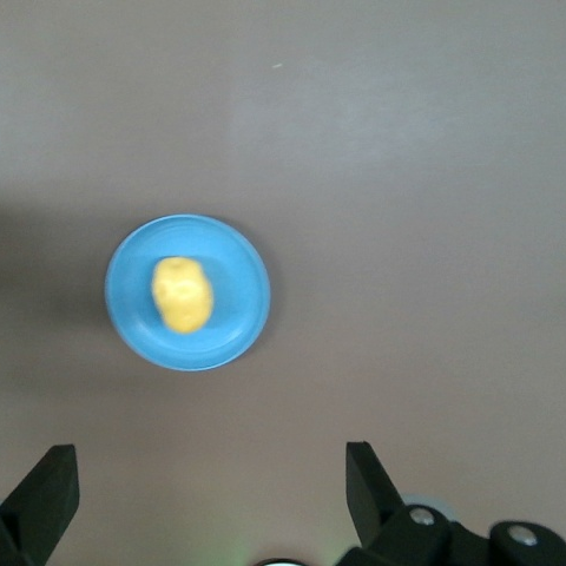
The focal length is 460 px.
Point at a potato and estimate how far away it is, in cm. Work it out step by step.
Pixel: (182, 295)
Endpoints: (167, 258), (197, 329)
Apparent size = √((197 - 167)² + (329 - 258)²) = 77 px
True size ≈ 9.0 cm
Depth = focal length · true size / apparent size = 460 · 9.0 / 77 = 53.8 cm
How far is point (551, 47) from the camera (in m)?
0.486
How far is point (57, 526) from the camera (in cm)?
13.3
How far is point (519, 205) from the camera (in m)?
0.529
